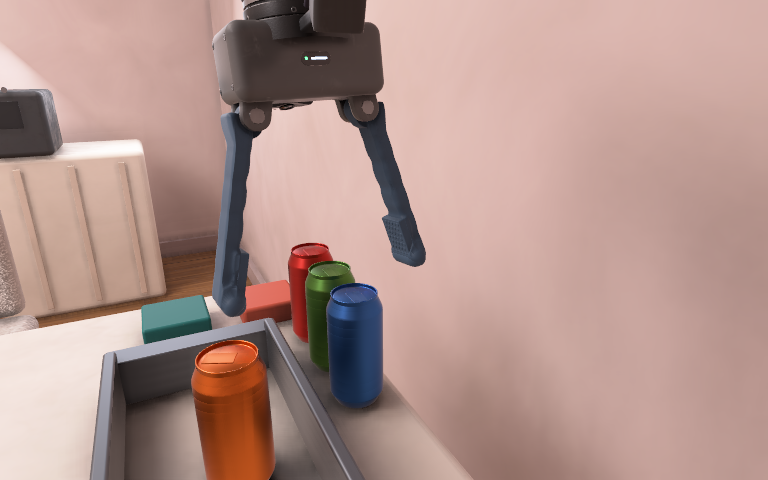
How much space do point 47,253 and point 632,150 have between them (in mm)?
2557

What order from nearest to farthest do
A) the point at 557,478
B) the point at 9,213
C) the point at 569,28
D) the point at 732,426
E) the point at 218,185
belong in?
the point at 732,426 < the point at 569,28 < the point at 557,478 < the point at 9,213 < the point at 218,185

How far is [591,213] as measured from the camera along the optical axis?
57.3 cm

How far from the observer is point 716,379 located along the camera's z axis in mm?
468

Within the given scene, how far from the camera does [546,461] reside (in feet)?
2.342

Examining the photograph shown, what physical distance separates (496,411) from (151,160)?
111.18 inches

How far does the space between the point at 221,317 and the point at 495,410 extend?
47.1cm

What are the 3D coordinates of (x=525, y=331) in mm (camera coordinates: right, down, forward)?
(209, 135, 713)

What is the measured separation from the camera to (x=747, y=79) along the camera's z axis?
40.7 centimetres

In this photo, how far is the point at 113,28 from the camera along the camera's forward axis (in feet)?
8.884

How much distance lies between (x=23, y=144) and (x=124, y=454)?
222.5cm

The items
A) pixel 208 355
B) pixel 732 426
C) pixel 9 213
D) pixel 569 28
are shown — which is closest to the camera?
pixel 208 355

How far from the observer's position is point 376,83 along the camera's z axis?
0.315 m

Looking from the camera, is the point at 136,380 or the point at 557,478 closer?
the point at 136,380

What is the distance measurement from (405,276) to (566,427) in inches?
18.37

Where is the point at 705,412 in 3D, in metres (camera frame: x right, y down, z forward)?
(0.321, 0.172, 0.483)

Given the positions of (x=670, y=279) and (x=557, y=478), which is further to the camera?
(x=557, y=478)

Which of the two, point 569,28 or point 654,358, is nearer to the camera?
point 654,358

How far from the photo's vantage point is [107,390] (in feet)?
1.397

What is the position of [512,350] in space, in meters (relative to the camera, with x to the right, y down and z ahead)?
(0.199, 0.171, 0.747)

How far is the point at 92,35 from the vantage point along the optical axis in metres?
2.675

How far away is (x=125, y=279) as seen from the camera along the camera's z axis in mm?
2461

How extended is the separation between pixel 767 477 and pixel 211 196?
3184 mm
